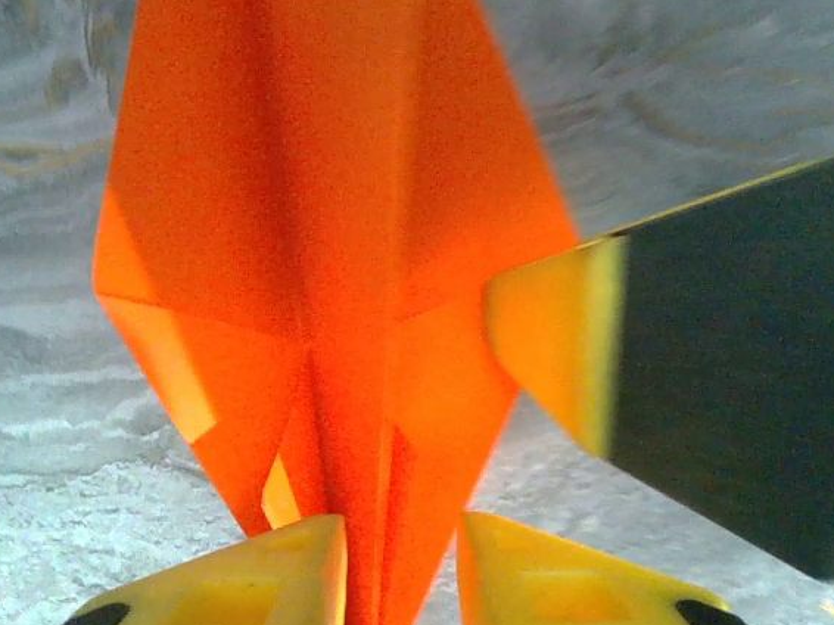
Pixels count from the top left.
Operator: How far forward of the tool tip is the pointed paper plane at (329, 173), along the tool axis? Answer in a sentence.
Robot: That'd be 4.7 centimeters.
Operator: To get the tool pointing straight at the pointed paper plane at (329, 173), which way do I go and by how much? Tell me briefly.
Robot: 1.4 centimeters to the left and 5.0 centimeters up.
